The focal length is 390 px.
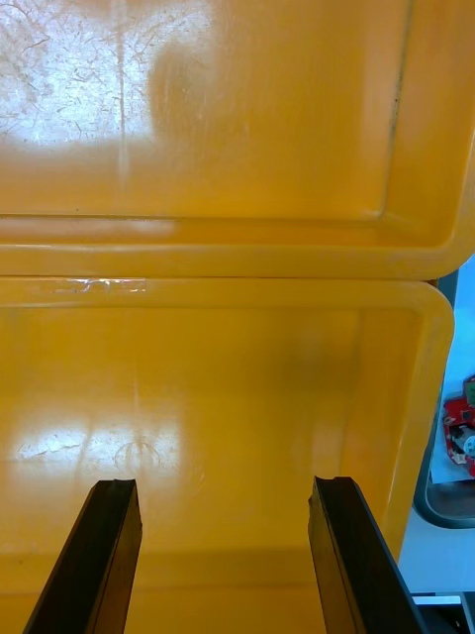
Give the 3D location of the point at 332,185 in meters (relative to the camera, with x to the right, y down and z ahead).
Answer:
(0.061, -0.071, 0.227)

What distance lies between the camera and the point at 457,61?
0.553ft

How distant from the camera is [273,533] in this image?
31.1cm

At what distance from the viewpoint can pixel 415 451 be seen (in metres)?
0.211

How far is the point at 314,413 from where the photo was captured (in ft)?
0.904

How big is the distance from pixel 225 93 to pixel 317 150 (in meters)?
0.060

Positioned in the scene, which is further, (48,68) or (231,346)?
(231,346)

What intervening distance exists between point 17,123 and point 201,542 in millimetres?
319

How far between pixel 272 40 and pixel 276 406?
0.221 metres

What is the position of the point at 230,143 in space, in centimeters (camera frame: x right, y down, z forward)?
(0.1, -9.2, 21.7)

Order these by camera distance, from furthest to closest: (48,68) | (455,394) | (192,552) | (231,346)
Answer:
(192,552), (455,394), (231,346), (48,68)

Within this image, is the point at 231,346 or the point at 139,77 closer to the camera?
the point at 139,77

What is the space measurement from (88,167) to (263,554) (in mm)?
318

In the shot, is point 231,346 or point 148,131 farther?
point 231,346

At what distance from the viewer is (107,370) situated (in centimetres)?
25.7

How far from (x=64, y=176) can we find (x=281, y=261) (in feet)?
0.443

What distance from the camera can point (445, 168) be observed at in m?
0.177

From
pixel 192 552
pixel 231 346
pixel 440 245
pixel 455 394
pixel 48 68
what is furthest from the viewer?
pixel 192 552

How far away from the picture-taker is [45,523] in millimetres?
295

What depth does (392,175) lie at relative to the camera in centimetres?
22.4

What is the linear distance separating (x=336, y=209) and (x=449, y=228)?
71 millimetres

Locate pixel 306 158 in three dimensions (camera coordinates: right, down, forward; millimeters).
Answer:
(45, -85, 222)

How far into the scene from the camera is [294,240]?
0.183 meters
